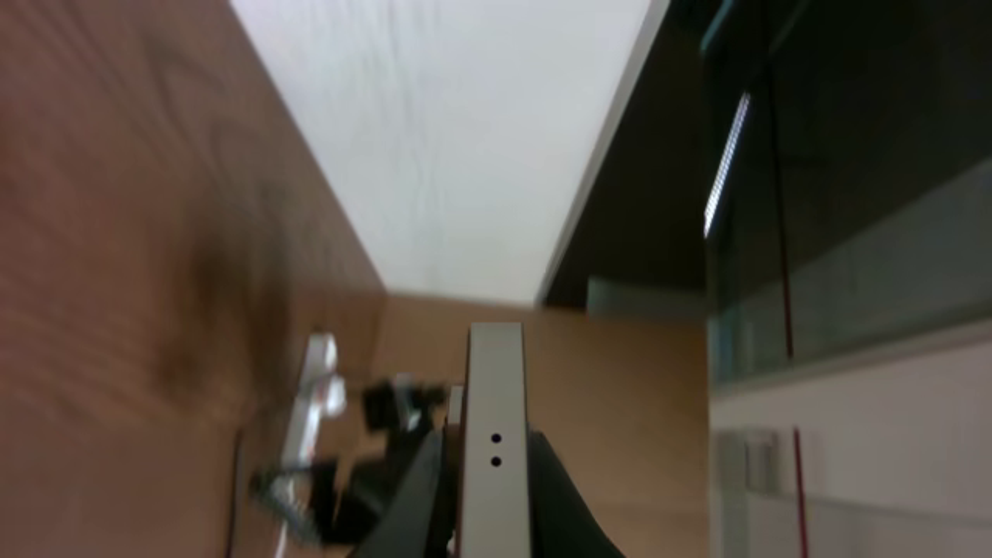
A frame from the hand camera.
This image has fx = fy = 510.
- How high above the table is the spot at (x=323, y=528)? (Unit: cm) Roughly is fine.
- 16 centimeters.
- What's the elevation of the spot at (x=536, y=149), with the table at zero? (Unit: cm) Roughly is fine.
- 29 centimeters.
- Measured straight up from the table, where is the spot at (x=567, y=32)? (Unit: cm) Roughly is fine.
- 30 centimeters.
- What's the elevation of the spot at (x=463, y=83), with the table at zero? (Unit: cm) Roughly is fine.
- 20 centimeters.
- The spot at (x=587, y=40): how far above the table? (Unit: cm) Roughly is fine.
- 31 centimeters.
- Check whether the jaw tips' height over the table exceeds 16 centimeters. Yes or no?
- Yes.
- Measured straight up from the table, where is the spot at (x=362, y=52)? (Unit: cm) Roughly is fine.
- 11 centimeters.
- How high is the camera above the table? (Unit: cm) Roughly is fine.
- 26 centimeters.
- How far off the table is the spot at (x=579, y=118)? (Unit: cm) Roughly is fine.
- 33 centimeters.
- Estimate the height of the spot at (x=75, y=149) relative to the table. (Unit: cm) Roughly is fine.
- 0 centimeters.
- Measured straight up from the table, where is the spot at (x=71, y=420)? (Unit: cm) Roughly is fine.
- 0 centimeters.
